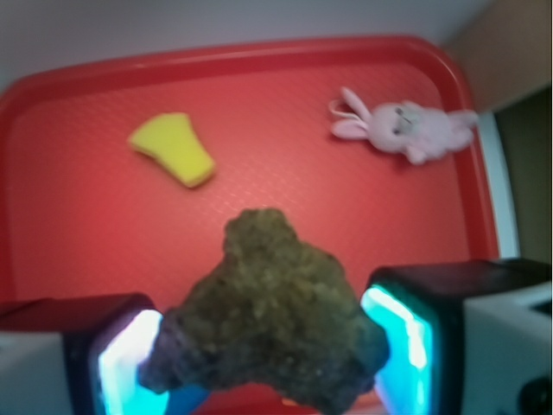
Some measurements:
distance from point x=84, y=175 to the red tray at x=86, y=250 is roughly 59 millimetres
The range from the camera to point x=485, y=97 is 214 millimetres.
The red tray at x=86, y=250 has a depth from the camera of 217 millimetres.
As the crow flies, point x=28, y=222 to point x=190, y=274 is 138 millimetres.
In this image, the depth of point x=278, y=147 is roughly 234 millimetres.
